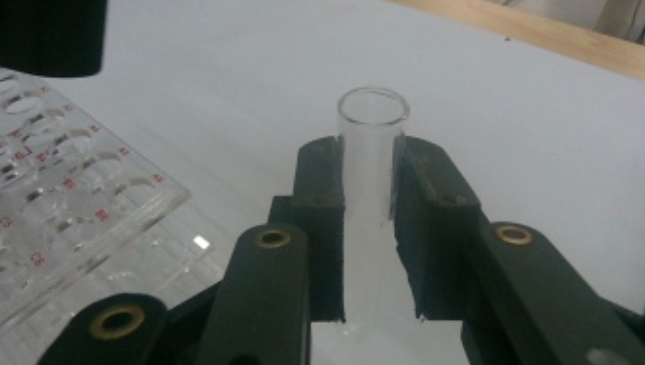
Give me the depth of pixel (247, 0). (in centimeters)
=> ~42.8 centimeters.
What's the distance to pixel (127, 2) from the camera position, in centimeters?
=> ~43.3 centimeters.
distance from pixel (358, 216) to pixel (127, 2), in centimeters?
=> ~44.1 centimeters.
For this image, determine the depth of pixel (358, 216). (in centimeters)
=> ~9.2 centimeters.
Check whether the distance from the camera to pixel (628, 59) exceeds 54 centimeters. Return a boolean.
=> False
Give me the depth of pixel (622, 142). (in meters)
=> ~0.271 meters.
